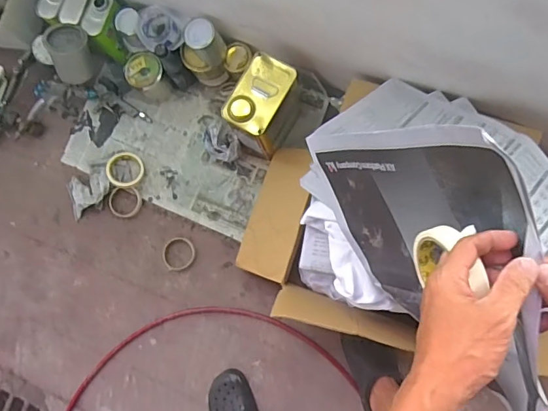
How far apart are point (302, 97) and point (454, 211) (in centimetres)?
77.9

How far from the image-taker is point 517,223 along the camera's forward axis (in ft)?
1.30

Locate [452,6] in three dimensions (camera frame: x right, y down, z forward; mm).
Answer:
(244, -272, 626)

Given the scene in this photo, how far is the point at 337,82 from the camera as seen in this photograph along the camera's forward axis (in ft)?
3.69

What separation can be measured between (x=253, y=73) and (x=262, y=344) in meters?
0.66

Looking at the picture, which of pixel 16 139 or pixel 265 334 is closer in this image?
pixel 265 334

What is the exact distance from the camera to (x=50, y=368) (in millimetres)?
1236

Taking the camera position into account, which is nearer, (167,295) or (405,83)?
(405,83)

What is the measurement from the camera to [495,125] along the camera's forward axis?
0.86 metres

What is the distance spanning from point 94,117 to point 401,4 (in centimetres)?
92.6

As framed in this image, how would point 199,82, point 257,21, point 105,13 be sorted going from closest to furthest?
point 257,21 < point 105,13 < point 199,82

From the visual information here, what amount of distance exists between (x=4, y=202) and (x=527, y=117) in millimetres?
1347

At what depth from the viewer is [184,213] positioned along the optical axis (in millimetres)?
1228

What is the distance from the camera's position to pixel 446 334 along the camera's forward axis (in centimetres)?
35.0

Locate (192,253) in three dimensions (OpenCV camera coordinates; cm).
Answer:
(-21.3, 12.6, 119.9)

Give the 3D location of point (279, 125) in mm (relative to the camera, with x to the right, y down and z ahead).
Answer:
(14, -196, 1120)

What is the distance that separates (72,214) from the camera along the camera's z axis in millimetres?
1292

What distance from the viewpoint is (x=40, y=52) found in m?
1.15

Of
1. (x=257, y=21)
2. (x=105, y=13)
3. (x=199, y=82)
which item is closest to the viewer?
(x=257, y=21)

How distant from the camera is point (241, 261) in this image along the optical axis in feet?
3.67

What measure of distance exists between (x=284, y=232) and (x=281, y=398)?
446 mm

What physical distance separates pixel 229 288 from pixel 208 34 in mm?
628
